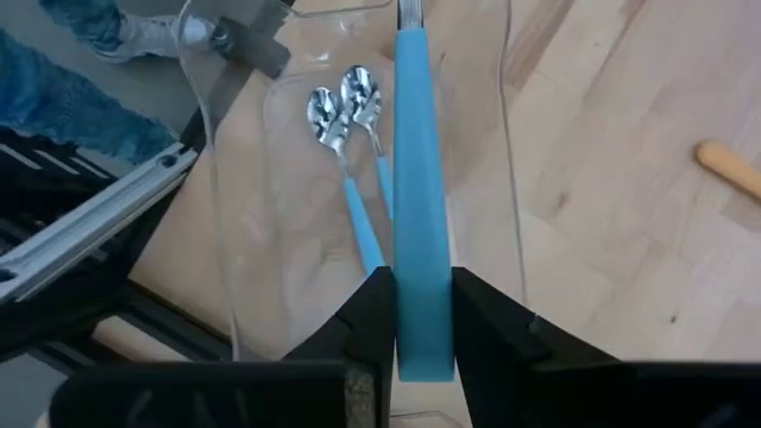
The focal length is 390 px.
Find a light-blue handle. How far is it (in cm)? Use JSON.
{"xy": [421, 239], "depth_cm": 9.5}
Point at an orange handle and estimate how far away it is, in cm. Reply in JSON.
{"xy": [717, 158], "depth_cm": 29.7}
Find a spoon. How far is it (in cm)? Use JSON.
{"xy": [328, 119], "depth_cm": 28.8}
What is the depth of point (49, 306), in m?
0.23
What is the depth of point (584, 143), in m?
0.30
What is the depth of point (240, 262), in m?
0.30
